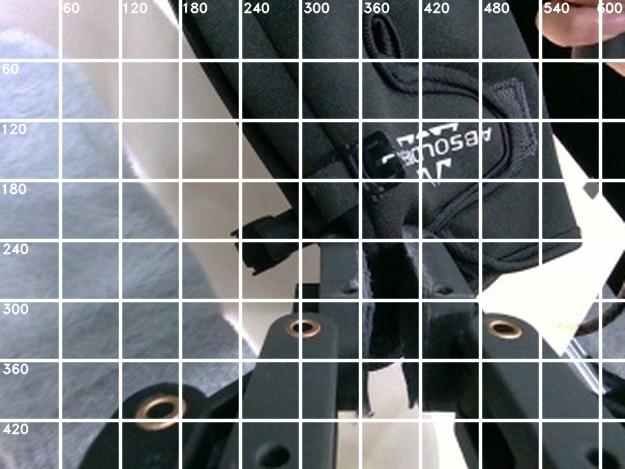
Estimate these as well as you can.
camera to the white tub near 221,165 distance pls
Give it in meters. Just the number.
0.218
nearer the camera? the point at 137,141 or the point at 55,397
point at 55,397
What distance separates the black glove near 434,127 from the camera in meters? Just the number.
0.115
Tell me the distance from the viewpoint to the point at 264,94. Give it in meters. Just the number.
0.091
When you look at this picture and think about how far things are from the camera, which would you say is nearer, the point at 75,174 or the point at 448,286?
point at 448,286
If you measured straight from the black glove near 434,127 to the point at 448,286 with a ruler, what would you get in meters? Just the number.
0.055
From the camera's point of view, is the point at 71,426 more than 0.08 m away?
yes
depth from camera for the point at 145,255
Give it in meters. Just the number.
0.172
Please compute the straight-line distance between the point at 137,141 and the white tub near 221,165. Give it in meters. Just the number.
0.054
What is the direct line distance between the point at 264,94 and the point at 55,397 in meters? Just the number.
0.123
